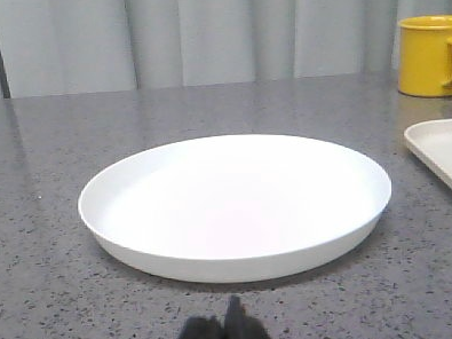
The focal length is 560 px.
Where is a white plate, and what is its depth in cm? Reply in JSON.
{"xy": [228, 209], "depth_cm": 35.3}
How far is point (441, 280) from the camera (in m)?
0.269
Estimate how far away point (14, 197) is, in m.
0.396
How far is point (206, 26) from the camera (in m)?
0.656
